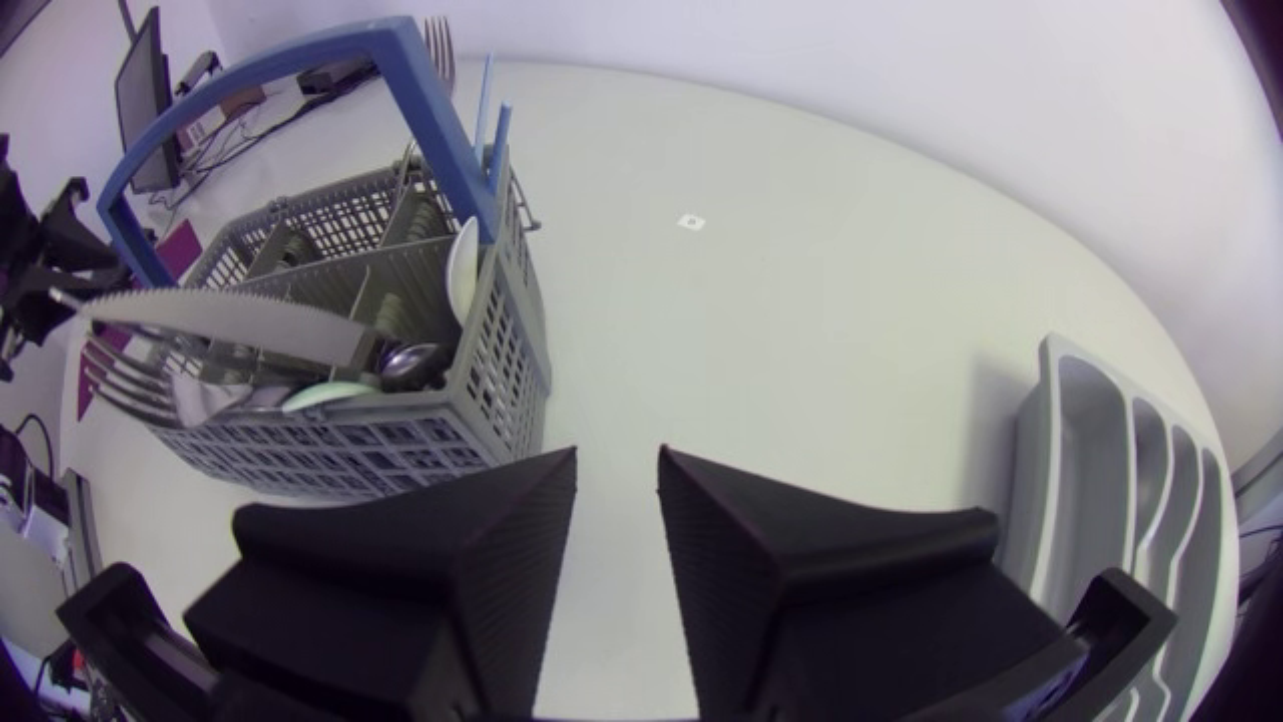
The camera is 8.9 inches above the tabletop.
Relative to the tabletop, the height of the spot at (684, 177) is 0.0 inches.
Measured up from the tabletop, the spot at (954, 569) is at 6.9 inches.
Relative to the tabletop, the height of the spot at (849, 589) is 6.9 inches.
